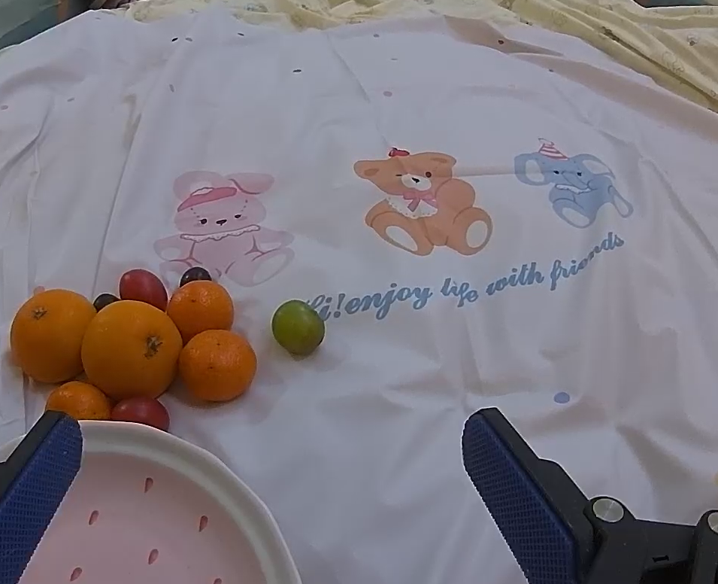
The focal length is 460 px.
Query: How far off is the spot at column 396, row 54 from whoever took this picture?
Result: 629 mm
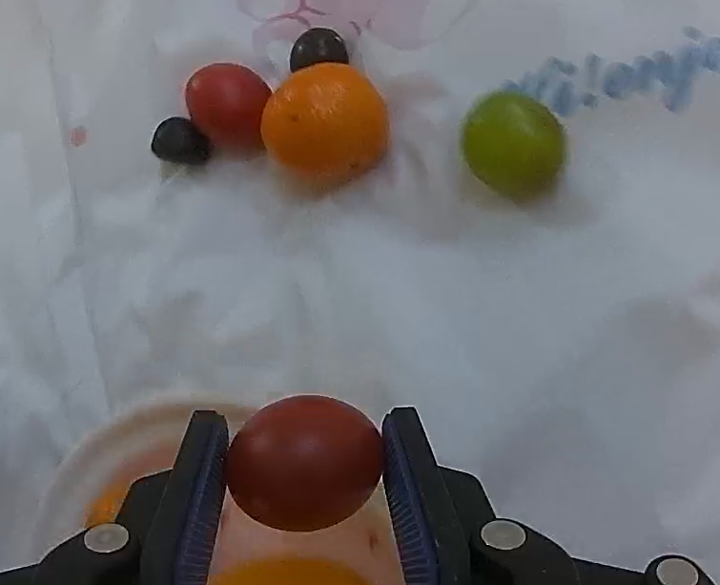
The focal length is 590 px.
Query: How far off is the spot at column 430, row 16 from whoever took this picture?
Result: 201 mm
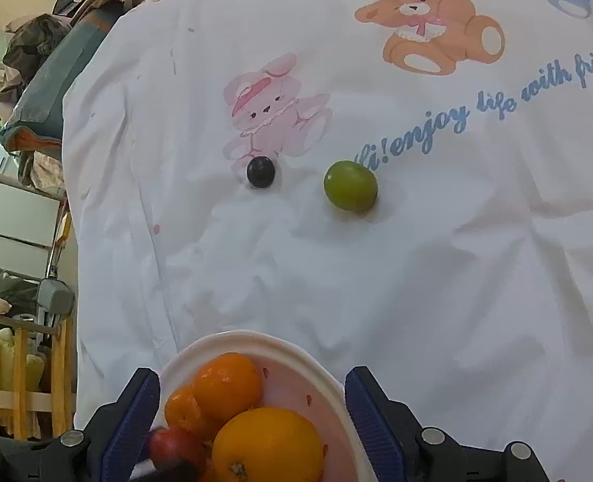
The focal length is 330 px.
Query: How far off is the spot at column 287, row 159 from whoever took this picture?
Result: 254 mm
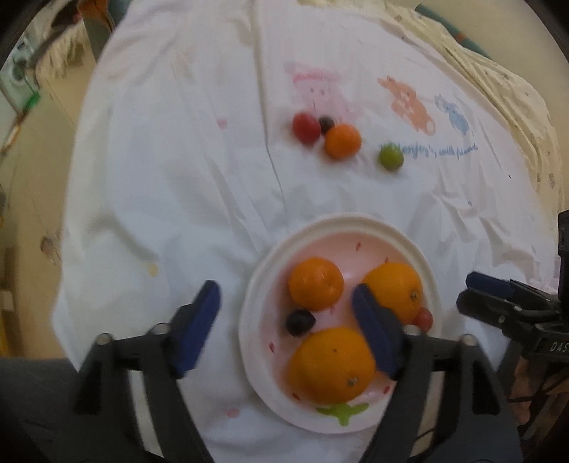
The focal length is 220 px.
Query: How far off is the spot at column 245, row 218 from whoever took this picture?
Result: 185 mm
